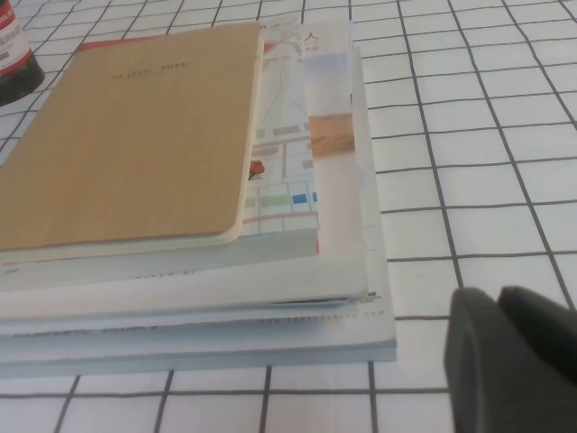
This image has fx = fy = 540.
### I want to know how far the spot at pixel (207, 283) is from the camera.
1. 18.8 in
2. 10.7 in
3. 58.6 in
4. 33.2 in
2

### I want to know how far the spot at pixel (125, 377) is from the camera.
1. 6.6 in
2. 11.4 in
2

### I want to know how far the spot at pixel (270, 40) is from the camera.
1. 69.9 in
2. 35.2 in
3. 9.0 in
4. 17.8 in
4

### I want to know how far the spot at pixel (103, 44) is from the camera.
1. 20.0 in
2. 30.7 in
1

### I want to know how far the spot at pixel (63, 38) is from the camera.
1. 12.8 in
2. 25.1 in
2

